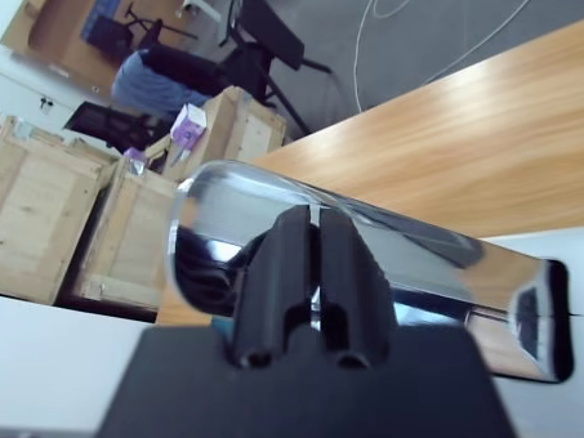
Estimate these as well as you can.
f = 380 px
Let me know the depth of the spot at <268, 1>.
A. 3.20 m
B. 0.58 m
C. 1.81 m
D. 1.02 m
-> A
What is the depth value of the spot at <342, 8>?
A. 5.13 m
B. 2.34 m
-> B
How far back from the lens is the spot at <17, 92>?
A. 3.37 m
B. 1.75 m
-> A
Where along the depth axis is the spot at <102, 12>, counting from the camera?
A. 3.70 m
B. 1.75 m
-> A
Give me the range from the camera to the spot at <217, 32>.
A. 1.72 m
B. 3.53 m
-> B
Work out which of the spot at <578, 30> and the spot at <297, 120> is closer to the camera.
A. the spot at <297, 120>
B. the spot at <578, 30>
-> B
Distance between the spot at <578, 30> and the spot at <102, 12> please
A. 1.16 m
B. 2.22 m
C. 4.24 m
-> C
